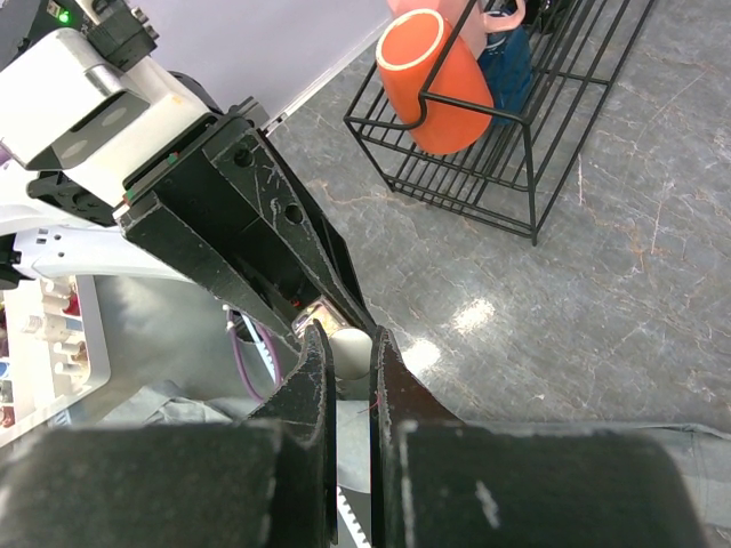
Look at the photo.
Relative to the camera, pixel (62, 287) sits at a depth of 705 mm.
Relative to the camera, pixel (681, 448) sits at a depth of 384 mm.
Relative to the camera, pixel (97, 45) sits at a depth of 140 mm.
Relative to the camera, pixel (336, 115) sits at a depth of 669 mm.
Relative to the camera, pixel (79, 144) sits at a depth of 158 mm.
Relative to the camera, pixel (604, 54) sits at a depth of 538 mm.
